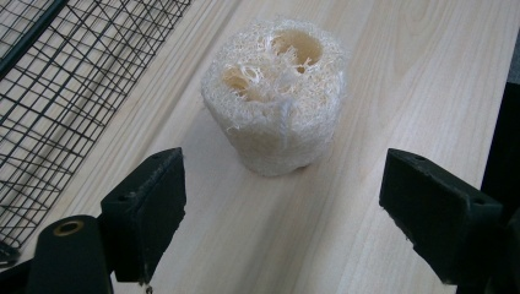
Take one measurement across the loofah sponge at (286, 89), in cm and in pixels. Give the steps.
Actual size ≈ 5.8 cm
Opposite edges: (223, 130), (344, 52)
Apparent size = √((344 − 223)² + (130 − 52)²) = 144 px
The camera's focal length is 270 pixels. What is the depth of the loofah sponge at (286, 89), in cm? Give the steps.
Distance from the camera = focal length × actual size / apparent size = 270 × 5.8 / 144 = 10.9 cm
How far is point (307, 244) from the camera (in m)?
0.162
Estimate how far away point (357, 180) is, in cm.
17.2
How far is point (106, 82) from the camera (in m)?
0.203
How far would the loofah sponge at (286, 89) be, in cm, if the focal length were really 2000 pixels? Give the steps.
Distance from the camera = focal length × actual size / apparent size = 2000 × 5.8 / 144 = 80.6 cm
